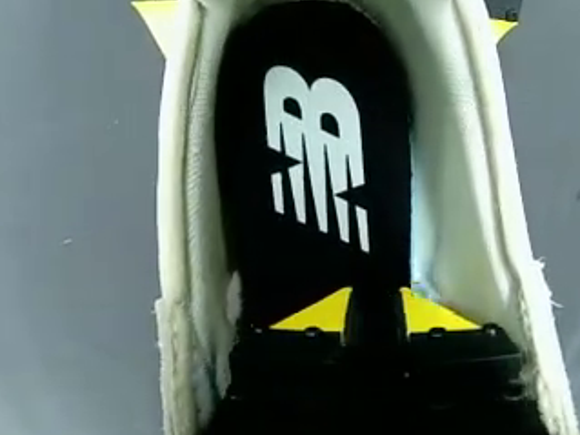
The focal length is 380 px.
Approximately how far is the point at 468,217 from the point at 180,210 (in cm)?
6.0

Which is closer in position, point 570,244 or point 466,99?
point 466,99

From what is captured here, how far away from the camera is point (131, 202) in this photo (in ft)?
0.53

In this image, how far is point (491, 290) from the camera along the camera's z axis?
0.240 feet

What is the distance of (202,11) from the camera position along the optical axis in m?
0.06

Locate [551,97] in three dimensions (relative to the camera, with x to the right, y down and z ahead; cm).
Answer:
(11.7, -5.2, 13.7)

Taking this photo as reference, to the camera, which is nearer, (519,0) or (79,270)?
(519,0)

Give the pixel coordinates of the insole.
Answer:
[313,159]

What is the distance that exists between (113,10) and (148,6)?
0.258 ft

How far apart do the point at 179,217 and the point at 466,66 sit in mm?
61

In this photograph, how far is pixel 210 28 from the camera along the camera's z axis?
6.6cm

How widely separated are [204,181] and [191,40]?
0.096 ft

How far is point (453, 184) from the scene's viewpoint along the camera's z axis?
0.265ft

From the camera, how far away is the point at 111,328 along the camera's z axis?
6.81 inches

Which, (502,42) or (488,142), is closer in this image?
(488,142)

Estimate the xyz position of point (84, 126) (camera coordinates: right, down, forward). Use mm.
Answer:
(-98, -36, 156)

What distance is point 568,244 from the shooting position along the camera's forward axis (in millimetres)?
149

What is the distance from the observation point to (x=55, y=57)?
0.15m
